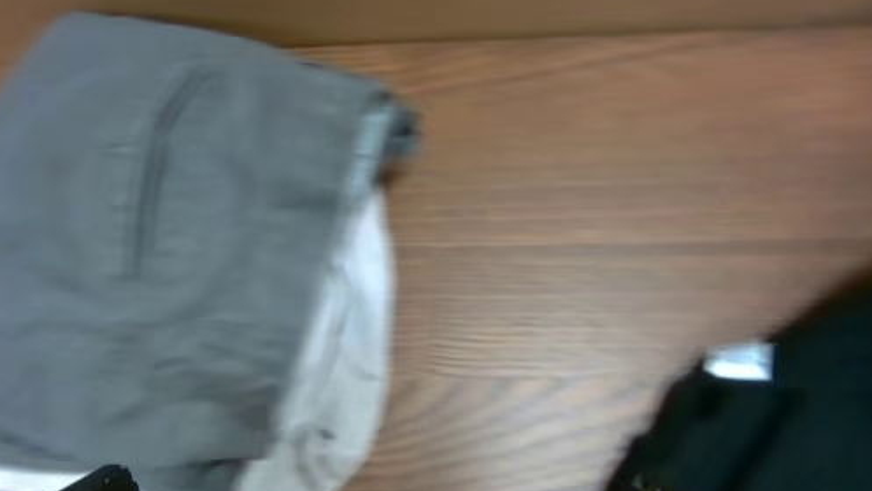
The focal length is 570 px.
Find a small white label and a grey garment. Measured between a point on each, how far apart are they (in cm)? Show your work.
Small white label: pixel (739, 360), depth ≈ 35.0 cm
Grey garment: pixel (72, 341), depth ≈ 27.7 cm
Gap in the image plane ≈ 37.3 cm
Depth gap = 35.0 - 27.7 = 7.3 cm
Total distance = sqrt(gap in the image plane^2 + depth gap^2) = sqrt(37.3^2 + 7.3^2) = 38.0 cm
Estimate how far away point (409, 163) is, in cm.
40.8
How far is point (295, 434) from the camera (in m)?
0.316
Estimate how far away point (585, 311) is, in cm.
37.0
